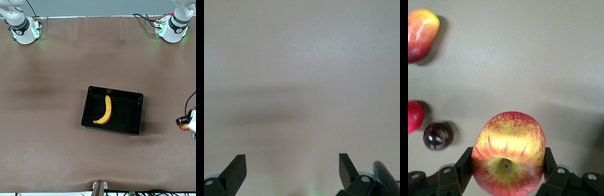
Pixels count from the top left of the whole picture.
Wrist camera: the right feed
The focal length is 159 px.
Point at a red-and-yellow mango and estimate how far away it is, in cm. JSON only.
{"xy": [414, 36], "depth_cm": 29.7}
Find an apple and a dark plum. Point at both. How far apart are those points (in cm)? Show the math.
Apple: at (509, 139), depth ≈ 12.1 cm
Dark plum: at (437, 136), depth ≈ 32.2 cm
Offset in the image plane ≈ 16.4 cm
Depth offset = 32.2 − 12.1 = 20.1 cm
Total distance = √(offset in the image plane² + depth offset²) = √(16.4² + 20.1²) = 25.9 cm
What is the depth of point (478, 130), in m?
0.36
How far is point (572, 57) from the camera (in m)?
0.32
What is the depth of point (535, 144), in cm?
12.4
